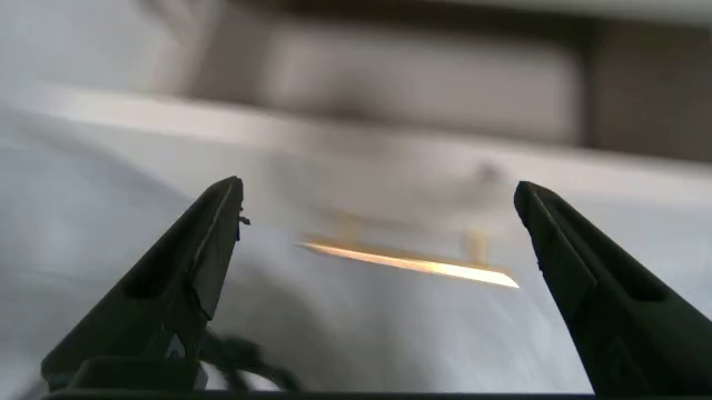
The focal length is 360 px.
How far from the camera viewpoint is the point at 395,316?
309 millimetres

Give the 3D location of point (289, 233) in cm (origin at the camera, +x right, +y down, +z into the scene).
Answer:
(-5.8, 3.2, 33.0)

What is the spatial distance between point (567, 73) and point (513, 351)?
258 millimetres

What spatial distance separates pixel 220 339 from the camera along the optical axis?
312 millimetres

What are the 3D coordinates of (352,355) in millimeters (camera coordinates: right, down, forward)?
(-2, 129, 301)

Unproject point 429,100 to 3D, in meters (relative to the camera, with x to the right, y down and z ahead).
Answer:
(0.071, -0.093, 0.344)

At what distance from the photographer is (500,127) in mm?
336

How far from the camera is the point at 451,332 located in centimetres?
30.1

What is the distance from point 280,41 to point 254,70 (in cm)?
4.9

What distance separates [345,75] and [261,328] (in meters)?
0.249

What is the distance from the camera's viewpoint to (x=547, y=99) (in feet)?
1.107

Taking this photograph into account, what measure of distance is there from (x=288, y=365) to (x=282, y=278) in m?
0.071

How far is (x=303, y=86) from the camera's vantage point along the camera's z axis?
0.363 metres

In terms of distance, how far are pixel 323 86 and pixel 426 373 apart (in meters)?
0.278

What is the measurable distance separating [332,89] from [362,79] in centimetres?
3.1

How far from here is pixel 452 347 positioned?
0.298m

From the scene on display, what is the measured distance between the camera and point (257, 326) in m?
0.311

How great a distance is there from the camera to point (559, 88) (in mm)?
339
